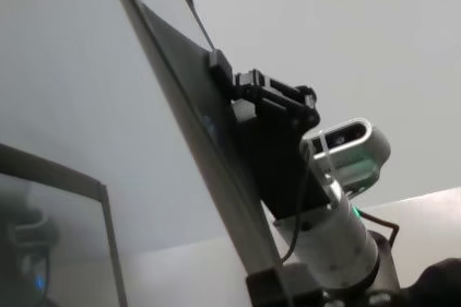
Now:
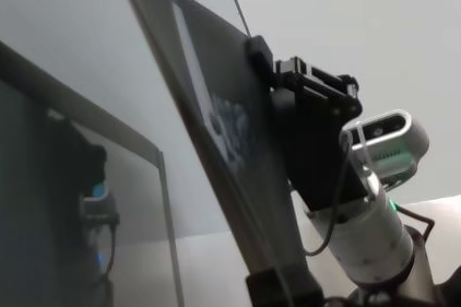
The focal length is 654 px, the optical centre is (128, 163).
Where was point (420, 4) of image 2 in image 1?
[383, 3]
